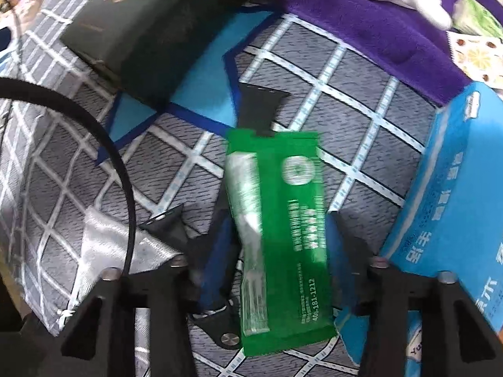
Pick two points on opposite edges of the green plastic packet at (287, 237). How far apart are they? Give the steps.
True size ≈ 4.1 cm
Edges: (241, 242), (325, 234)
Size in pixels = √((325 − 241)² + (242 − 234)²) = 84 px
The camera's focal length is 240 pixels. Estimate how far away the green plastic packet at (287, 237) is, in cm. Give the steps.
Distance from the camera = focal length × true size ÷ size in pixels = 240 × 4.1 ÷ 84 = 11.7 cm
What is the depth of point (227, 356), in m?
0.106
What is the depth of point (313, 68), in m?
0.144
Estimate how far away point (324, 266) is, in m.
0.108
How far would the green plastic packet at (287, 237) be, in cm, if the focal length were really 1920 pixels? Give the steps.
Distance from the camera = focal length × true size ÷ size in pixels = 1920 × 4.1 ÷ 84 = 93.7 cm
